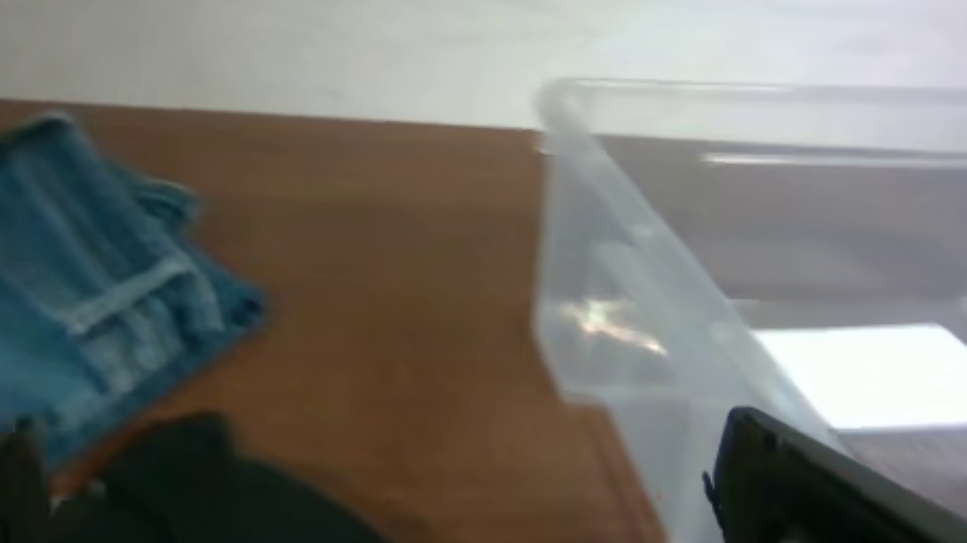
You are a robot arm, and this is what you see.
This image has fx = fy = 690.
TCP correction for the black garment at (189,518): left 0.077 m / down 0.154 m
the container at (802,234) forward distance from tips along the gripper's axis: 0.274 m
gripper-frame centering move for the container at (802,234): right 0.237 m / down 0.114 m
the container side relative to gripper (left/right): right
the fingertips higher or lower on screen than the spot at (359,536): higher
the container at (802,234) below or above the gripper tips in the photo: above
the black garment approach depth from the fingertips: 0.114 m
